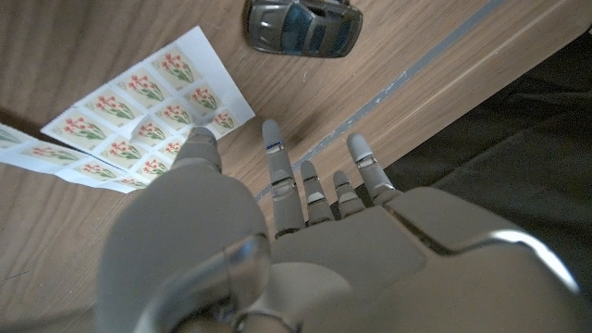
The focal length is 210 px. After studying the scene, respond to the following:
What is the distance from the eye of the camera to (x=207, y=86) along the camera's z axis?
139mm

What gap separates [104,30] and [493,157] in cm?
54.2

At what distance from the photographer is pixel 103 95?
0.116 meters

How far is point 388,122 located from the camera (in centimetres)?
30.6

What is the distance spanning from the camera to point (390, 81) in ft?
0.750

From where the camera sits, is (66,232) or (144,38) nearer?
(144,38)

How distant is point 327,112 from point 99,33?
0.589ft

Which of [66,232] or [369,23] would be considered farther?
[66,232]

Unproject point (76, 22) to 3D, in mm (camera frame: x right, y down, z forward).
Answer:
(-94, -60, 90)

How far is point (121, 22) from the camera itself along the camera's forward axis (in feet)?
0.318

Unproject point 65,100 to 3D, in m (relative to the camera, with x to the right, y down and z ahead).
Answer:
(-0.121, -0.035, 0.110)

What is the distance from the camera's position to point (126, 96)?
0.122m

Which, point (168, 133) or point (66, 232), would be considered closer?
point (168, 133)

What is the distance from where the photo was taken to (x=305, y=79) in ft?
0.565

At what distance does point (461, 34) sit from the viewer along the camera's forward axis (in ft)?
0.710

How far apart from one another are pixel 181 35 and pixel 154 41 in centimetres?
1.4

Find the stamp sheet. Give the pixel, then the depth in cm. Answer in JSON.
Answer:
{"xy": [148, 106], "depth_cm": 13.2}

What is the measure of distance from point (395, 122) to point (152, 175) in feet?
1.050
